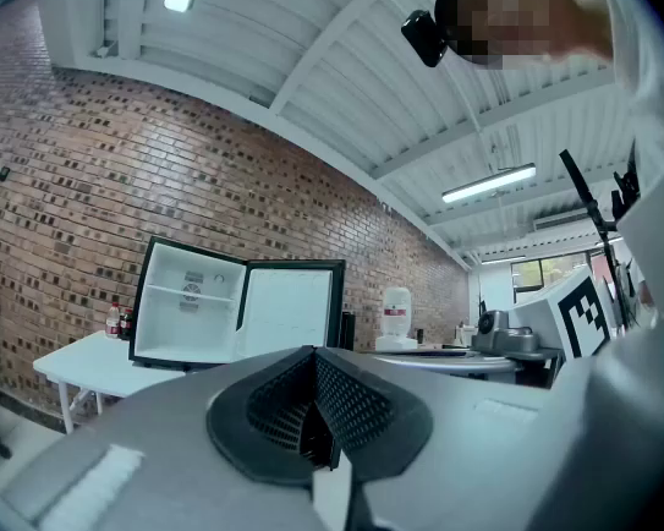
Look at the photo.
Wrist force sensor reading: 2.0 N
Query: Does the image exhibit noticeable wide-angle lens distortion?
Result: Yes, straight structures such as the upper edge of the wall appear visibly curved.
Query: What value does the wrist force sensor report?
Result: 2.0 N
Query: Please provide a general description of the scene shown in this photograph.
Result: The photograph shows an indoor space with a patterned brick wall and a white ceiling, viewed from just behind a dark gripper with textured inner surfaces. An open container resembling a small refrigerator stands beyond the gripper, with a white table and bottles to its left. Various pieces of equipment and a black-and-white square marker appear on the right, and part of a person is visible along the upper right edge.
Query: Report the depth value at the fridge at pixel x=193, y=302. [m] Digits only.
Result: 0.71
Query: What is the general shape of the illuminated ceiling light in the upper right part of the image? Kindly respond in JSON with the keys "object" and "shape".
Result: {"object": "ceiling light", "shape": "long and narrow"}
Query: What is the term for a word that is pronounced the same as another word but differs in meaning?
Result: Such a word is called a homophone.
